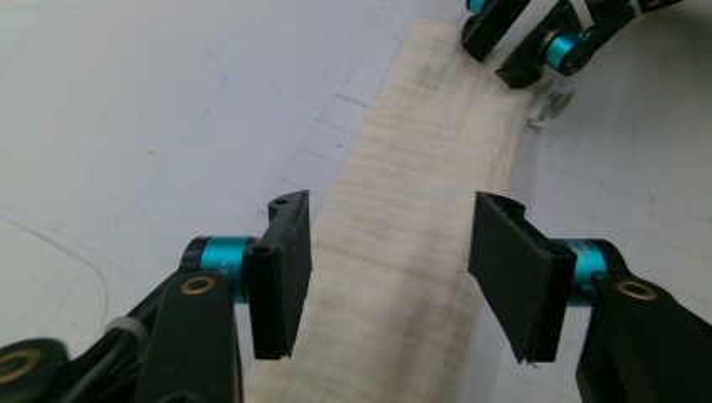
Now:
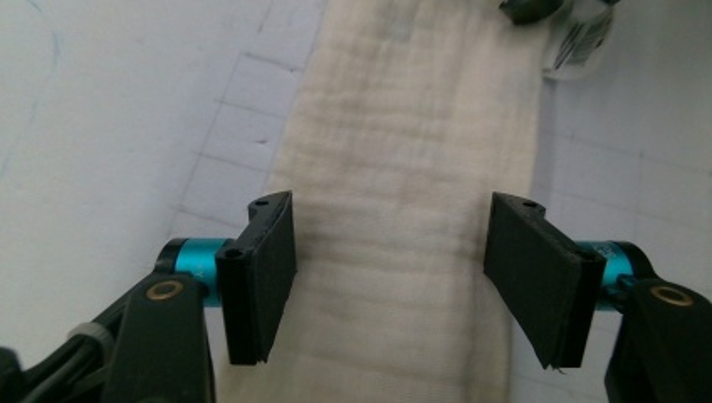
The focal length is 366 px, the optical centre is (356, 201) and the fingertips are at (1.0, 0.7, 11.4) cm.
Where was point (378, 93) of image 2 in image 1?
[415, 113]
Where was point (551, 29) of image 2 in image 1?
[535, 93]
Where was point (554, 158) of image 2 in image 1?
[535, 177]
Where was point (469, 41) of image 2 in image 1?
[477, 94]
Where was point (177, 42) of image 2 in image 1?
[294, 84]
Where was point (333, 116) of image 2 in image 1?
[384, 123]
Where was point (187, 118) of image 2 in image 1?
[294, 128]
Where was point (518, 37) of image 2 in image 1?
[509, 93]
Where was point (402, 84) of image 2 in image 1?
[430, 111]
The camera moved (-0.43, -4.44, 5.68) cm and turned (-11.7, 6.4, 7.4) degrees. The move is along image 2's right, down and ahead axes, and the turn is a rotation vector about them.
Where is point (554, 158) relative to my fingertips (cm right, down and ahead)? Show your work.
Match in image 1: (535, 177)
Lens distortion: small
Without the rotation = (535, 177) rotated by (11.7, -6.4, -7.4) degrees = (484, 82)
Shift in y = 82 - 158 = -76 px
Pixels from centre = 82 - 201 = -119 px
Depth = (focal length × move down - pixels from centre × move ahead) / shift = (366 × (-4.44) - (-119) × 5.68) / (-76) = (-1625.04 - (-675.92)) / (-76) = -949.12 / (-76) = 12.5 cm
Right of the camera = (x - centre x) × depth / focal length = (554 - 356) × 12.5 / 366 = 6.8 cm
Down from the camera = (y - centre y) × depth / focal length = (158 - 201) × 12.5 / 366 = -1.5 cm
From the fingertips = (right, down, depth) - fingertips = (6.8, -1.5, 12.5) - (1.0, 0.7, 11.4) = (5.8, -2.2, 1.1) cm
Is that point where the fingertips would close? no
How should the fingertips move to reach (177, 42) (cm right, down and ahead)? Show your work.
Match in image 1: (294, 84)
Lens distortion: small
Without the rotation = (294, 84) rotated by (11.7, -6.4, -7.4) degrees = (221, 3)
Shift in x = 221 - 177 = 44 px
Pixels from centre = 221 - 356 = -135 px
Depth = (focal length × move right - pixels from centre × move ahead) / shift = (366 × (-0.43) - (-135) × 5.68) / 44 = (-157.38 - (-766.8)) / 44 = 609.42 / 44 = 13.9 cm
Right of the camera = (x - centre x) × depth / focal length = (177 - 356) × 13.9 / 366 = -6.8 cm
Down from the camera = (y - centre y) × depth / focal length = (42 - 201) × 13.9 / 366 = -6.0 cm
From the fingertips = (right, down, depth) - fingertips = (-6.8, -6.0, 13.9) - (1.0, 0.7, 11.4) = (-7.8, -6.7, 2.5) cm
Is that point where the fingertips would close? no
